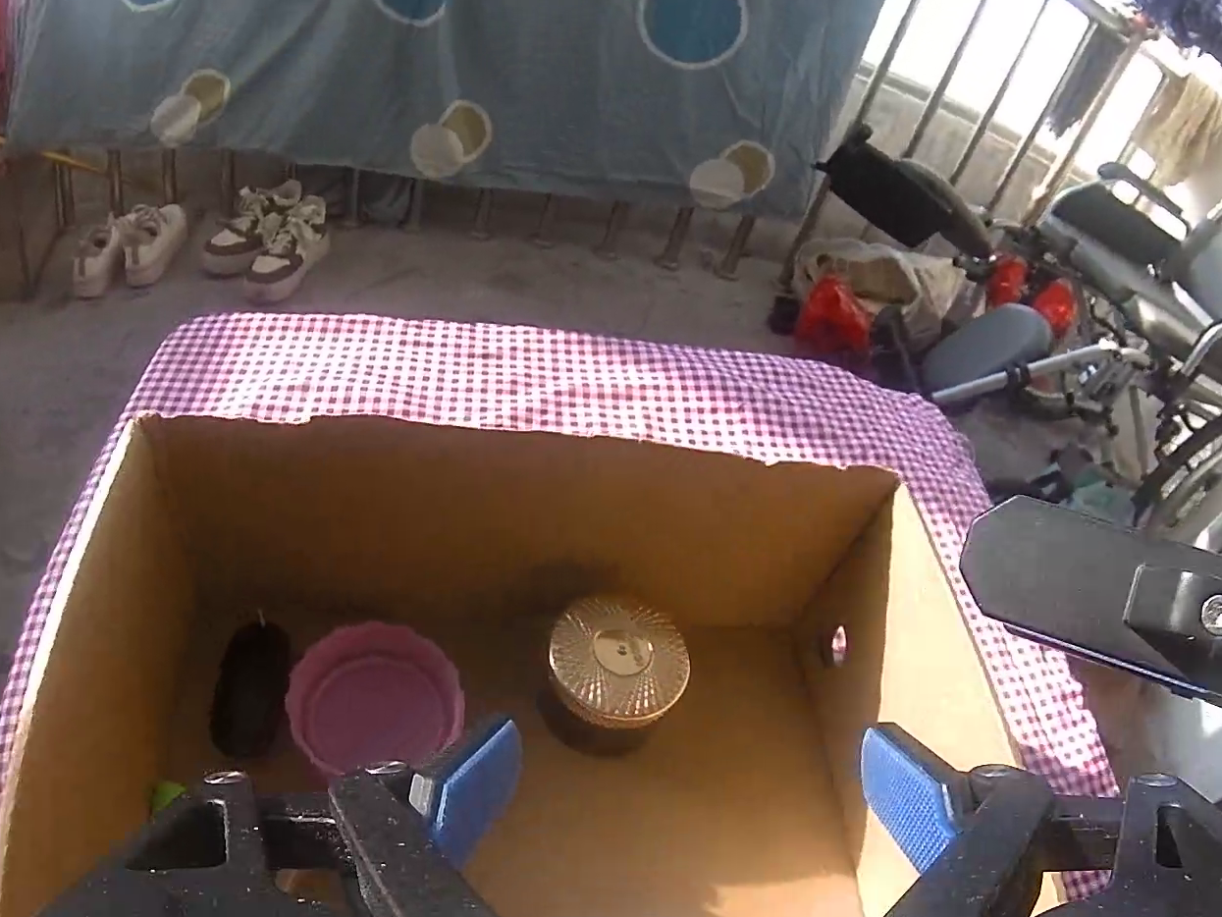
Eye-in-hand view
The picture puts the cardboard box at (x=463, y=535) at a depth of 0.29 metres.
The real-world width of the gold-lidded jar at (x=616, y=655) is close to 0.05 metres.
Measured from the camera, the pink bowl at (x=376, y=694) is 0.27 metres away.
